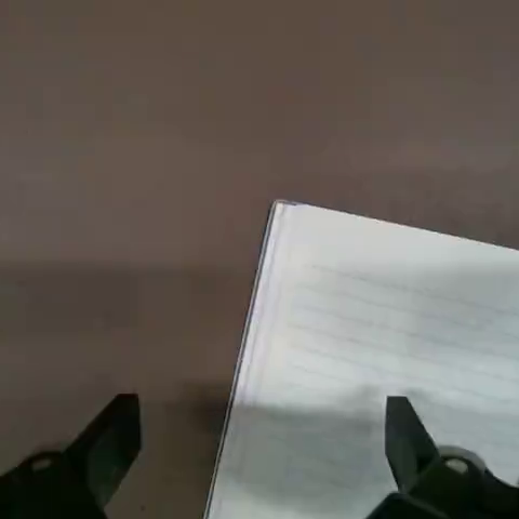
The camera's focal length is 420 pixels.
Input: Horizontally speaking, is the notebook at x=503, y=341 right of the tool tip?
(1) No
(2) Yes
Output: 2
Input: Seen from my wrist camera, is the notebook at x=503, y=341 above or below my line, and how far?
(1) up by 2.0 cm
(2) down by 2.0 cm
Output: 1
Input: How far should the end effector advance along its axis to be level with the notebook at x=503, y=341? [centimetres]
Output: 1.1 cm.
